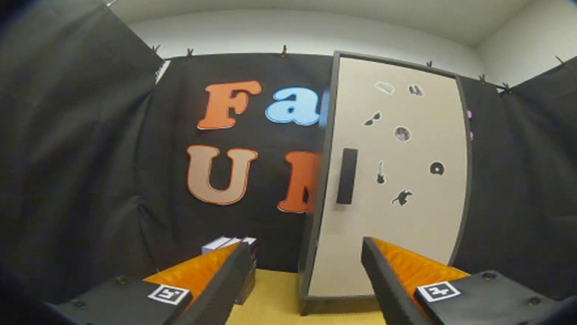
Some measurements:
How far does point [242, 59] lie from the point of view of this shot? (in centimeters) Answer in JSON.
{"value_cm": 120.2}
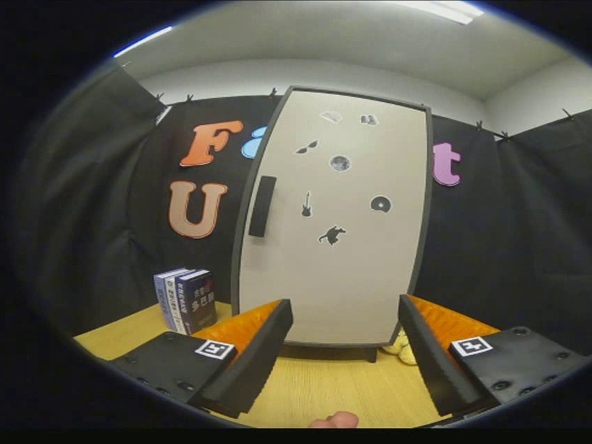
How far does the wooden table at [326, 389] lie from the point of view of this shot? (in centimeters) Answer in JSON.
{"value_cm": 40.3}
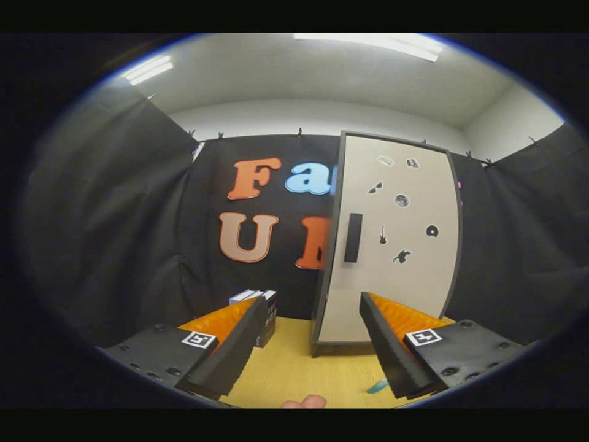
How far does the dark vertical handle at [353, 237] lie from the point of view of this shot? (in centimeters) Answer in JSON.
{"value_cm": 45.9}
